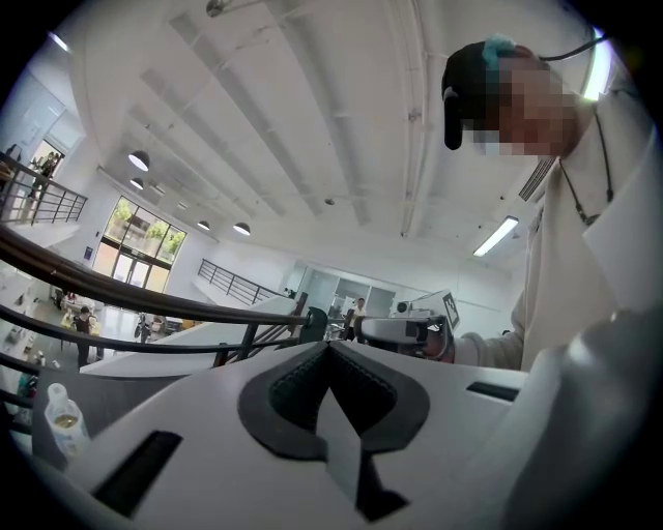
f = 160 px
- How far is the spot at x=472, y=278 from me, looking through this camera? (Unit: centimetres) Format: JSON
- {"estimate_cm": 281}
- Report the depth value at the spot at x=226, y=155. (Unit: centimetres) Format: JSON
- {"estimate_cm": 287}
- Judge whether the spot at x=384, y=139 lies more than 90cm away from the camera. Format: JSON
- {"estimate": true}
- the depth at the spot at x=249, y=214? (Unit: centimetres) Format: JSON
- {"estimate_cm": 508}
